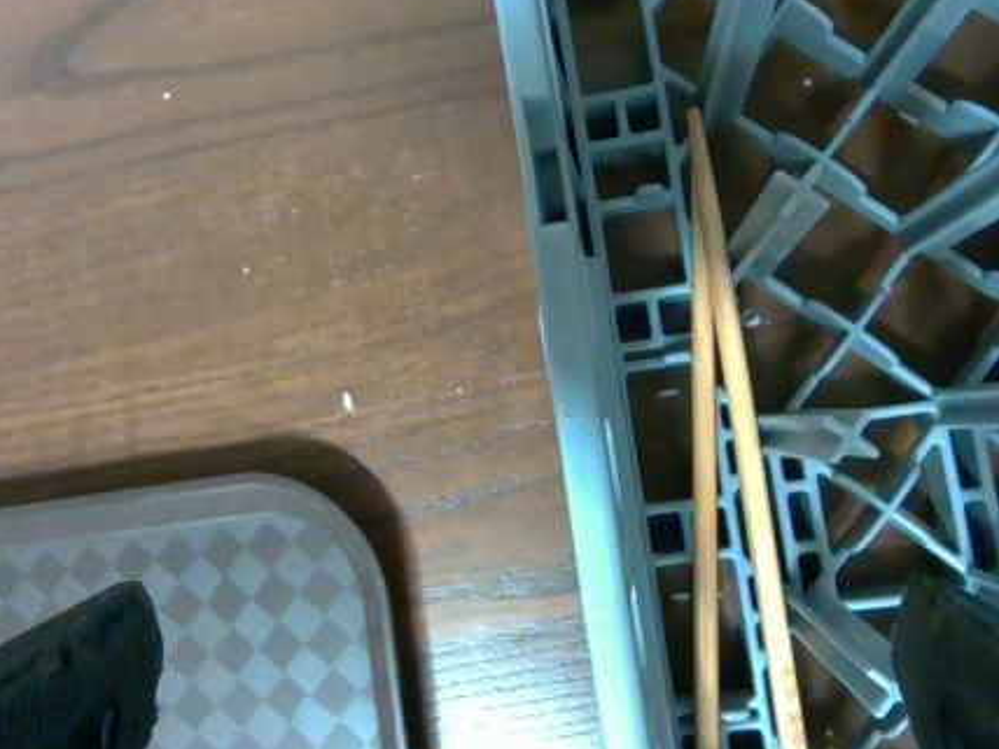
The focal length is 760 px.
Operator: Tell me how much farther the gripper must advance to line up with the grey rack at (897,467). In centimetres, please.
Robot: ~12.4 centimetres
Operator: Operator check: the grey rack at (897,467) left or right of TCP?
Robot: right
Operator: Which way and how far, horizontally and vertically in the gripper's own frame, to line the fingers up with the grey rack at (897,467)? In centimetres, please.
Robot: right: 11.6 centimetres, down: 5.1 centimetres
